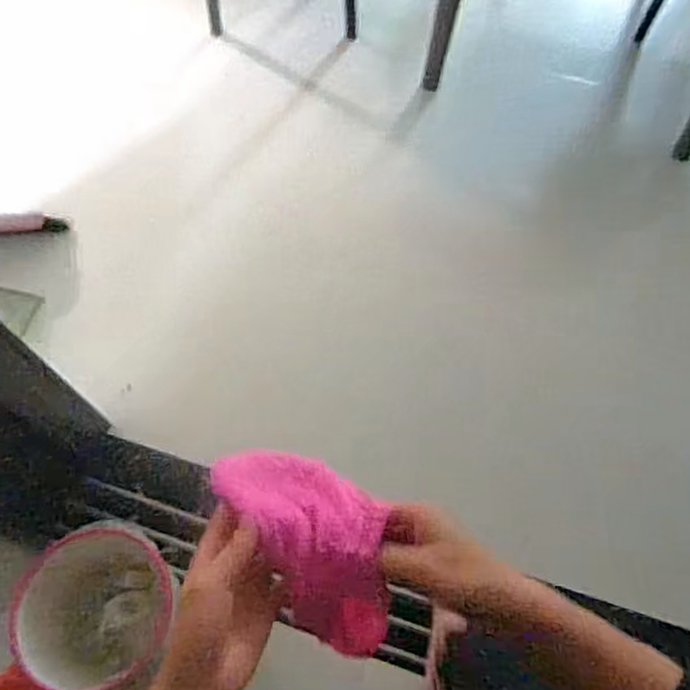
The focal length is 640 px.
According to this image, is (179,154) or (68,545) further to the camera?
(179,154)

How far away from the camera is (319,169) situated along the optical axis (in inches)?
77.11

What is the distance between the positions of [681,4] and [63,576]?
2.121 metres

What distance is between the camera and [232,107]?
195.8 centimetres

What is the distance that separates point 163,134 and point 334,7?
2.104 ft

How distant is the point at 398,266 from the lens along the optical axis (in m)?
1.926

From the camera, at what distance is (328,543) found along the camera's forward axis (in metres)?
0.445

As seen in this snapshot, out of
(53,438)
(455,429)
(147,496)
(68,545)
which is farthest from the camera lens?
(455,429)

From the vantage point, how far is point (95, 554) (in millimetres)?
1077

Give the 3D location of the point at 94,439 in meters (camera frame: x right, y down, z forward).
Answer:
(-0.507, 0.190, 1.302)

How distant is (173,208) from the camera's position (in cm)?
199.6

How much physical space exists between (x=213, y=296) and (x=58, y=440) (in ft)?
2.823

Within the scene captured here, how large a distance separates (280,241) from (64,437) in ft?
3.207

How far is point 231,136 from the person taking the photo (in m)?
1.969

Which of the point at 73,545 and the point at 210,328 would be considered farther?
the point at 210,328

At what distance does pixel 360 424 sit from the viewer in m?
1.982

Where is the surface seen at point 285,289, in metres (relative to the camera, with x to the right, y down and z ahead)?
(-0.185, -0.175, 2.012)

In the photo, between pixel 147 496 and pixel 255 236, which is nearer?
pixel 147 496

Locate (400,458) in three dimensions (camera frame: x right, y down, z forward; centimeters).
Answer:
(16.5, 33.8, 192.6)

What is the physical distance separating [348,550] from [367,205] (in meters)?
1.599

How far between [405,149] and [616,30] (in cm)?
82.3

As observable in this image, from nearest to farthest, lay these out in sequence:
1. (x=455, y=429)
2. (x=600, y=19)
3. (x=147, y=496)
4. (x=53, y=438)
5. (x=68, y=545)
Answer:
(x=68, y=545) < (x=53, y=438) < (x=147, y=496) < (x=455, y=429) < (x=600, y=19)

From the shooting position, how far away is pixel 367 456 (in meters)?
1.975
